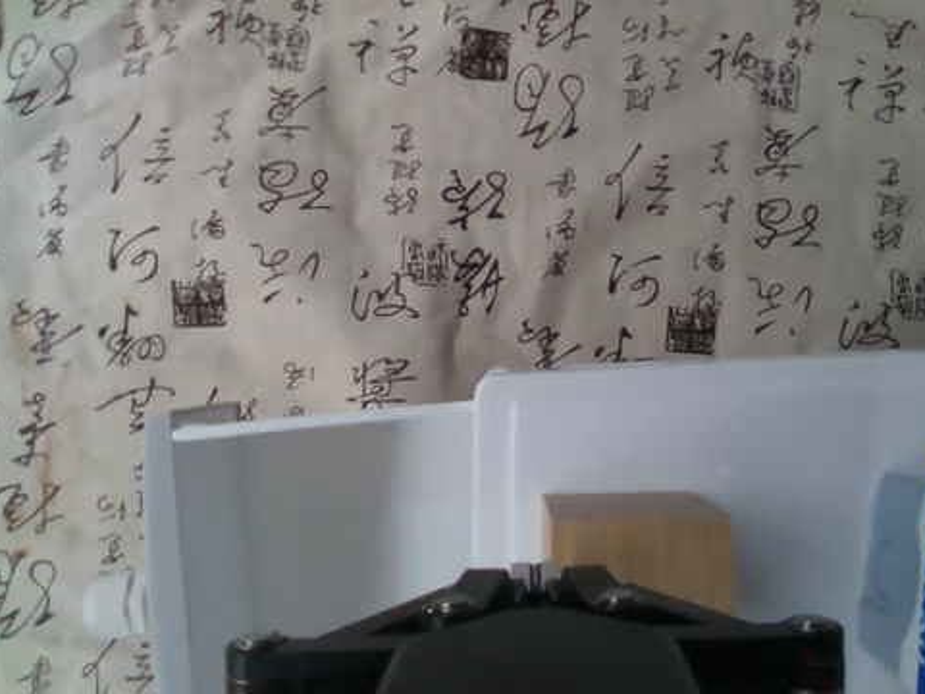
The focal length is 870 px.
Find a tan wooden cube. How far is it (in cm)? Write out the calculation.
Pixel: (654, 533)
Endpoints: (544, 507), (733, 560)
Size in the image = sqrt((733 - 544)^2 + (560 - 507)^2) = 196 px
True size: about 6.6 cm
Distance = focal length * true size / size in the image = 870 * 6.6 / 196 = 29.3 cm
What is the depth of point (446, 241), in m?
0.532
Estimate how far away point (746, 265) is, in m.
0.544
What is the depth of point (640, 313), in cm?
54.0
